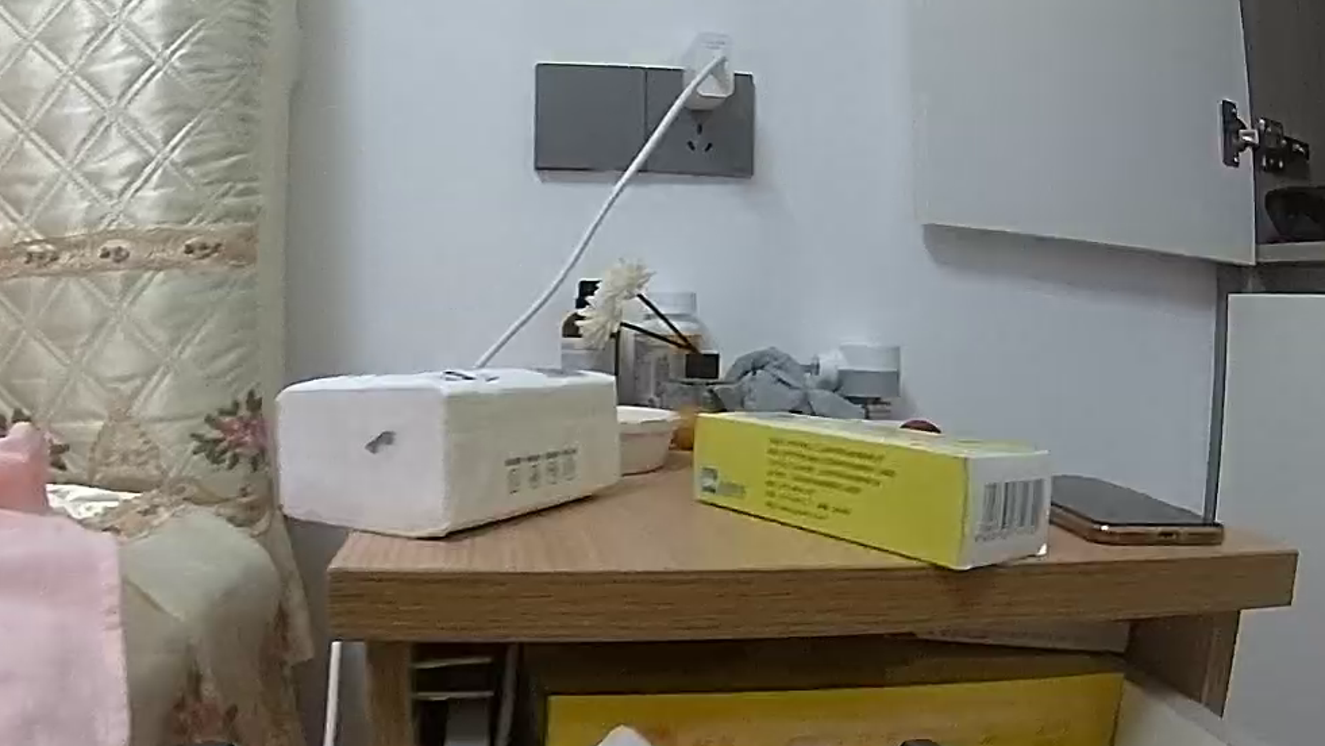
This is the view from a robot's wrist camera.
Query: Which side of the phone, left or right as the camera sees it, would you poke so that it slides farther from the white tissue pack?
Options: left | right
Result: left
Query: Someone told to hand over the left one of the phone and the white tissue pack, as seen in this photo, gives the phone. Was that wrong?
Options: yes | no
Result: yes
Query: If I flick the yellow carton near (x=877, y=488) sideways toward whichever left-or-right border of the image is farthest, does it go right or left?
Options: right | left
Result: left
